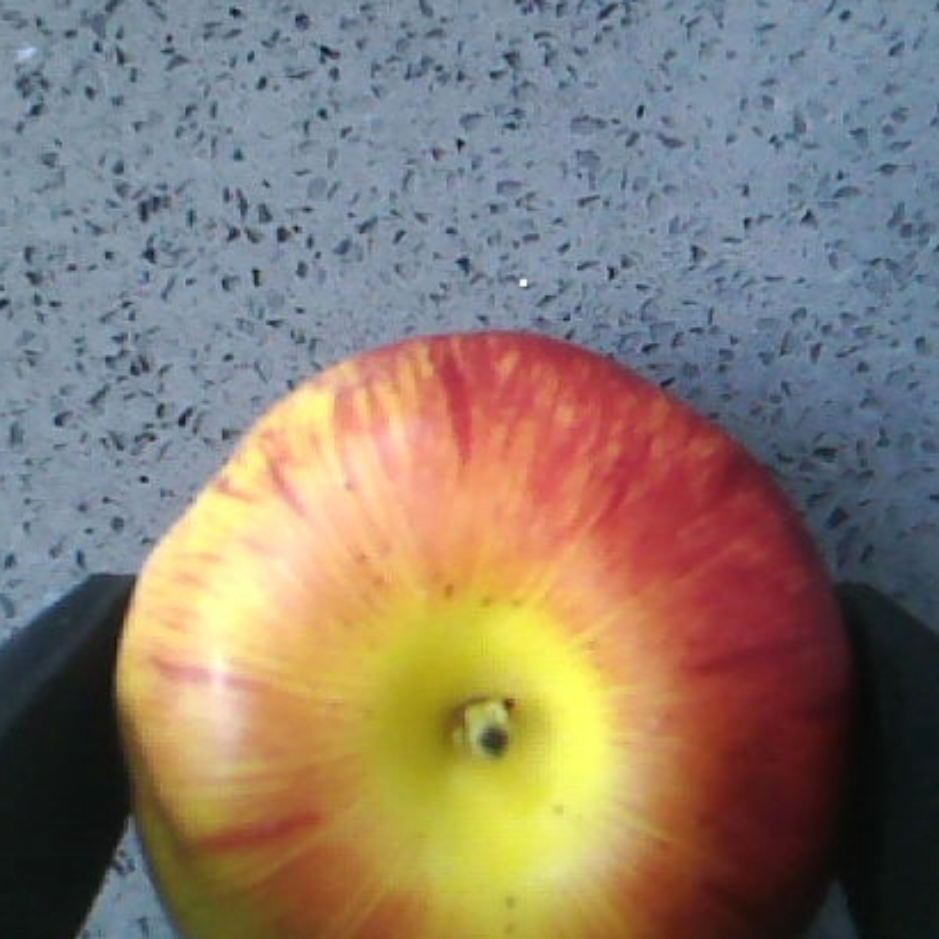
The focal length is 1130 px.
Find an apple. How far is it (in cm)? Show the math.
Pixel: (486, 663)
Endpoints: (122, 649), (846, 649)
Apparent size = 846 - 122 = 724 px
True size ~ 6.1 cm
Distance = focal length * true size / apparent size = 1130 * 6.1 / 724 = 9.5 cm
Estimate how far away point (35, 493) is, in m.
0.156
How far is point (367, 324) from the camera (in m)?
0.160
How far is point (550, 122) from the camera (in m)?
0.163
